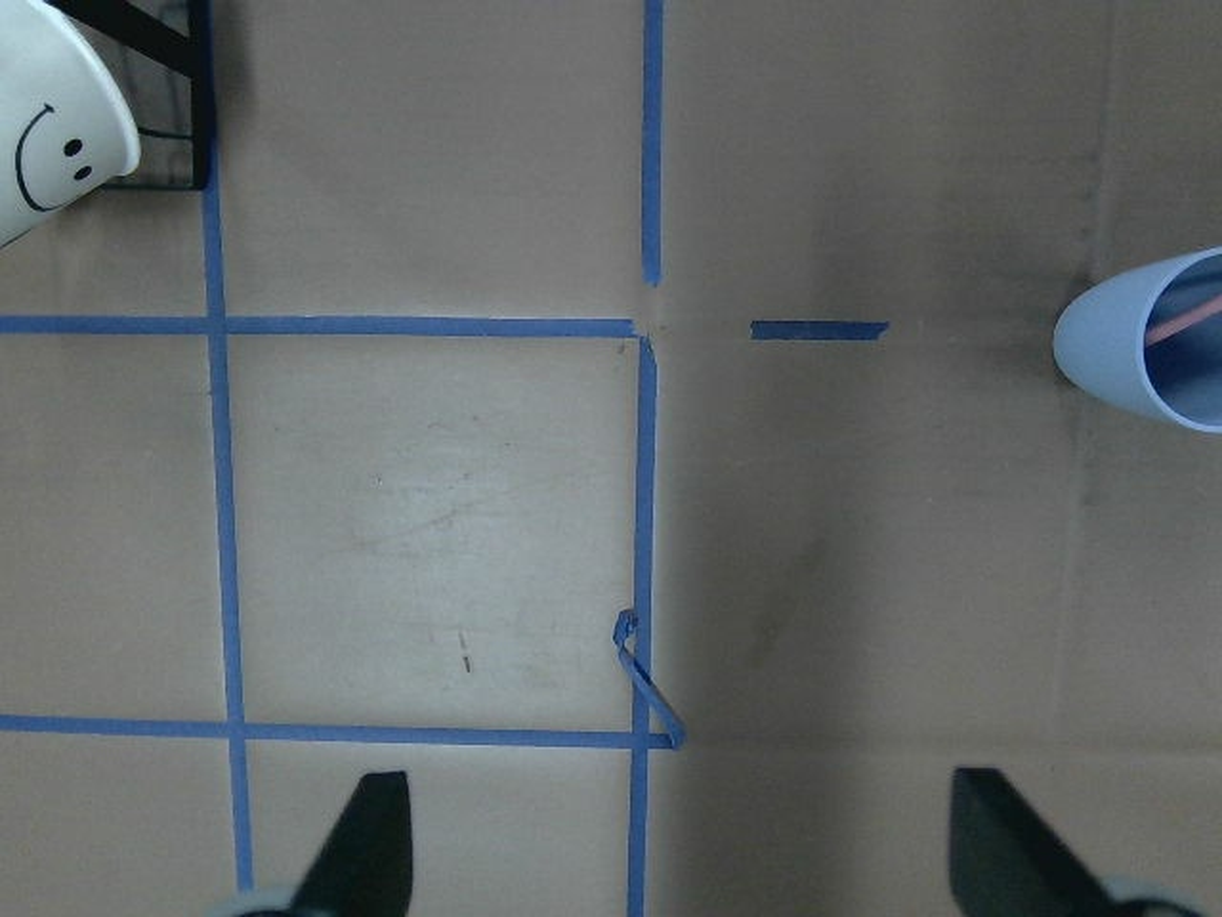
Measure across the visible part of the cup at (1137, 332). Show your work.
Actual span ≈ 6.7 cm
Endpoints: (1137, 268), (1137, 413)
Span in pixels = 413 − 268 = 145 px
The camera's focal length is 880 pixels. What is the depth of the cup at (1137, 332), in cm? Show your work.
Depth = focal length × actual span ÷ span in pixels = 880 × 6.7 ÷ 145 = 40.7 cm
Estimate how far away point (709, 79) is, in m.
0.46
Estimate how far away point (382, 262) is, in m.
0.48
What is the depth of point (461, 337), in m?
0.48
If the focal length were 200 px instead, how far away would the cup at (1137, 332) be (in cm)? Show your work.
Depth = focal length × actual span ÷ span in pixels = 200 × 6.7 ÷ 145 = 9.2 cm
